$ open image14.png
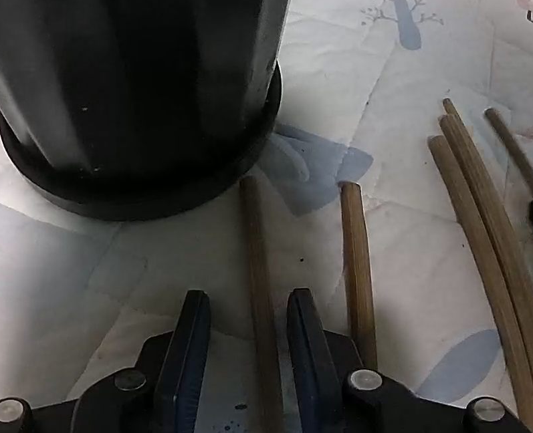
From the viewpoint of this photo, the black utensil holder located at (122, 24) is 0.069 m away.
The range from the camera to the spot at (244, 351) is 0.123 m.
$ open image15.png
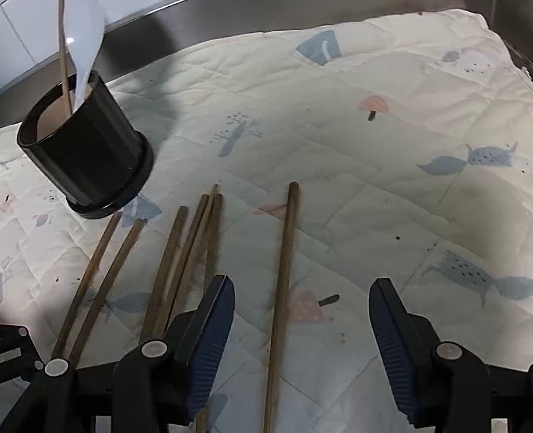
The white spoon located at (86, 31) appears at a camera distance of 0.248 m.
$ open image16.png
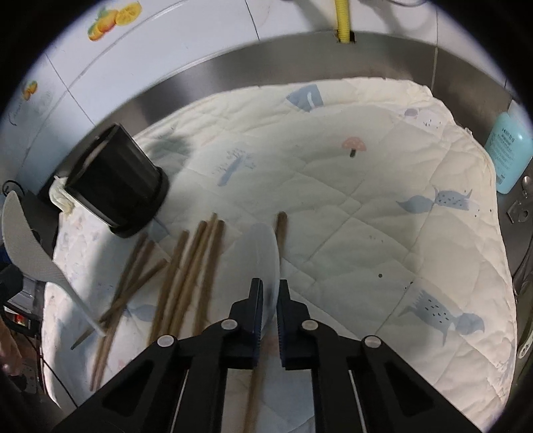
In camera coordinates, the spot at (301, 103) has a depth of 0.230 m.
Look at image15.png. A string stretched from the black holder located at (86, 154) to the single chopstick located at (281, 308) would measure 0.208 m.
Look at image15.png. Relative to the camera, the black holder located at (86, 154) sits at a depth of 0.269 m.
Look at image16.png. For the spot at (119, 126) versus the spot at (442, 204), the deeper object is the spot at (119, 126).
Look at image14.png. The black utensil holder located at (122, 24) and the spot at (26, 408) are 0.080 m apart.
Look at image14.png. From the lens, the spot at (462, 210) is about 0.155 m away.
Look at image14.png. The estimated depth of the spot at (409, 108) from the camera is 0.176 m.
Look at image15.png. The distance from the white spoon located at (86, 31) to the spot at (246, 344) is 0.295 m.
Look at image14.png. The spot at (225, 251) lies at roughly 0.137 m from the camera.
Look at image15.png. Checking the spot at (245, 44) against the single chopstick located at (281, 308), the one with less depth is the single chopstick located at (281, 308).
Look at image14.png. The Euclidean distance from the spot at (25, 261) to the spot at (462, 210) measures 0.166 m.
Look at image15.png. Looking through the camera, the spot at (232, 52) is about 0.356 m away.
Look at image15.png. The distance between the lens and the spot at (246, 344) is 0.222 m.
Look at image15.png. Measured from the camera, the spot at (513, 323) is 0.177 m away.
